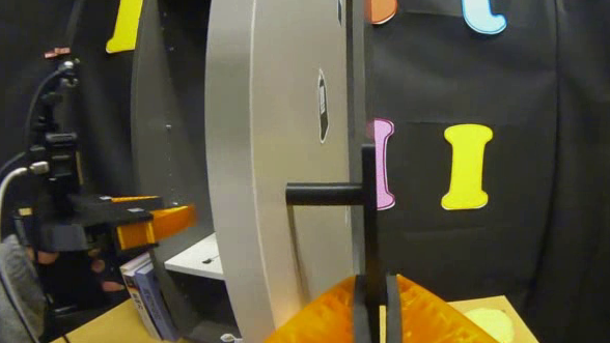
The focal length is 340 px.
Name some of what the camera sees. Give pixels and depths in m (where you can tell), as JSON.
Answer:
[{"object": "pale yellow disc", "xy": [493, 324], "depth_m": 0.512}, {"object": "small dark sticker", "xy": [323, 106]}, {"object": "handle", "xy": [367, 212]}, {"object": "door", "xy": [272, 98]}]

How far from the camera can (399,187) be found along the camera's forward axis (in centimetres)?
88.4

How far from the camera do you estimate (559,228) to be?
0.780 metres

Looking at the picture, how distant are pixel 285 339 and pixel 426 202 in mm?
855

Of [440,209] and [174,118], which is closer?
[174,118]

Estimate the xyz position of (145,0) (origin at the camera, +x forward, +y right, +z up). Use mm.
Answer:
(464, -299, 315)

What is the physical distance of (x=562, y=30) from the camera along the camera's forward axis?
0.723 metres

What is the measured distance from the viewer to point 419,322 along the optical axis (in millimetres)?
96

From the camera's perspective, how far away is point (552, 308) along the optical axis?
75.6 cm

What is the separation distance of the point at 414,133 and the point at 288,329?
830 mm

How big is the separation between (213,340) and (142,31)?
2.106 feet

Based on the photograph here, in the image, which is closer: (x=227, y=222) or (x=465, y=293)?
(x=227, y=222)

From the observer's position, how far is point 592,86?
2.076 ft

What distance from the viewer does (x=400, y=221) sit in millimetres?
897

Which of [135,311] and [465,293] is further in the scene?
[465,293]

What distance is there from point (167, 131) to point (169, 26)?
0.219 m

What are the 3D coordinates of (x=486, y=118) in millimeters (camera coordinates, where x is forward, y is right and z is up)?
(821, 502, 159)

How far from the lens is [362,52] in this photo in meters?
0.358
